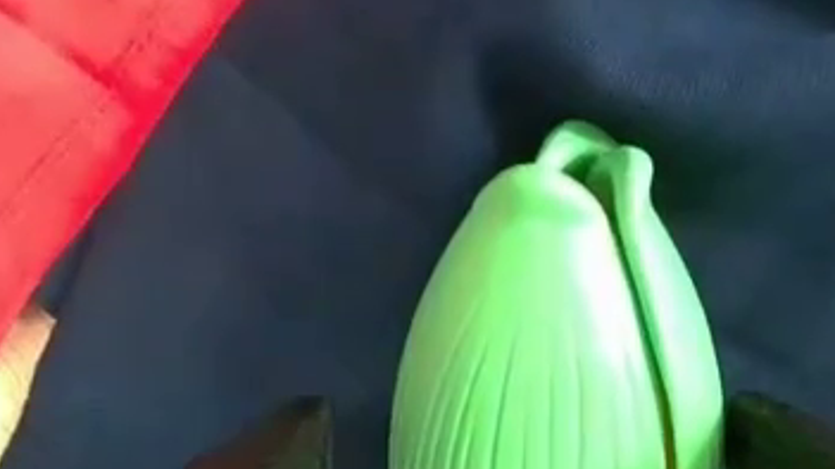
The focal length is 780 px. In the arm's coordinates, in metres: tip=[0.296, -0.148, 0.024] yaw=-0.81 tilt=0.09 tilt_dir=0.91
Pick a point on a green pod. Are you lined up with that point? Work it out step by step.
Green pod: at (557, 460)
Where the gripper would land: (539, 422)
Gap right in the picture ≈ 0.002 m
Gap up in the picture ≈ 0.002 m
Picture right, in the arm's axes = (cos(yaw), sin(yaw)) = (cos(-0.81), sin(-0.81)) = (0.689, -0.724)
Picture up, in the arm's axes = (-sin(yaw), cos(yaw)) = (0.724, 0.689)
Move = gap right × picture right + gap up × picture up = 0.002 × (0.689, -0.724) + 0.002 × (0.724, 0.689) = (0.003, 0.000) m
New position = tip + move = (0.296, -0.148) + (0.003, 0.000) = (0.299, -0.148) m
Distance to move = √(0.003² + 0.000²) = 0.003 m
Lined up (within 0.02 m)? 0.003 < 0.02, so yes
